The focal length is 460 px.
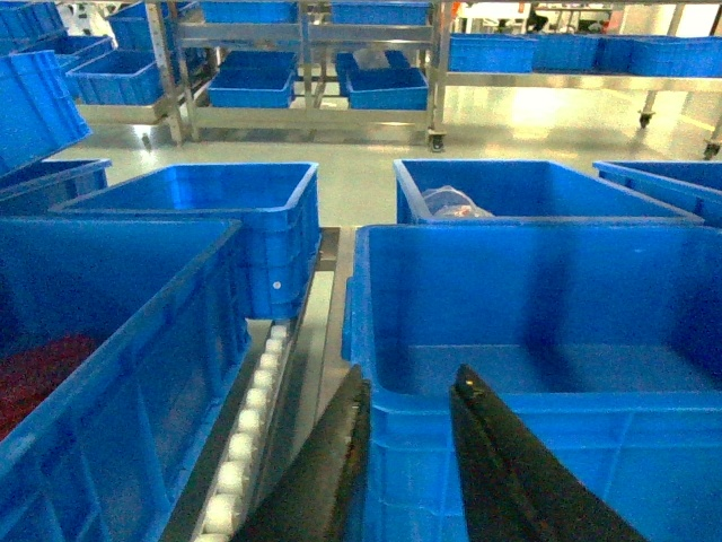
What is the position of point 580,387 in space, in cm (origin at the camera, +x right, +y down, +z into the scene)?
(24.2, 12.4, 52.2)

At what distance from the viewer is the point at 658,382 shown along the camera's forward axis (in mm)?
531

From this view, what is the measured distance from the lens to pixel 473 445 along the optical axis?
0.298 ft

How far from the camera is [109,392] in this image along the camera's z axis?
0.911 feet

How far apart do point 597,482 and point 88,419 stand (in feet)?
0.954

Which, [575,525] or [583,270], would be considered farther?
[583,270]

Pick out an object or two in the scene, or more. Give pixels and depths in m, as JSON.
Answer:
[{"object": "roller rail", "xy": [254, 405], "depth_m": 0.502}, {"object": "blue box", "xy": [112, 339], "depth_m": 0.290}]

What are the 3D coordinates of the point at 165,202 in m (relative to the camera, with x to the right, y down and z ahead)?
(-0.416, -0.159, 0.923)

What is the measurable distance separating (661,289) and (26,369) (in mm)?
755

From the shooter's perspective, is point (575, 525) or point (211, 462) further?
point (211, 462)

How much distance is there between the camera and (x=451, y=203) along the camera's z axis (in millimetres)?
775

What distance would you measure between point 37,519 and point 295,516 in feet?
0.760

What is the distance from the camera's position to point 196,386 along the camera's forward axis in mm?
435

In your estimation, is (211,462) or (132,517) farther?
(211,462)

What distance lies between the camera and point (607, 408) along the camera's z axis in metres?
0.229

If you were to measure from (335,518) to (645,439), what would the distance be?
0.240 metres

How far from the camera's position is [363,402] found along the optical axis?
0.335 ft

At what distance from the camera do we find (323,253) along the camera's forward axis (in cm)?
101.0
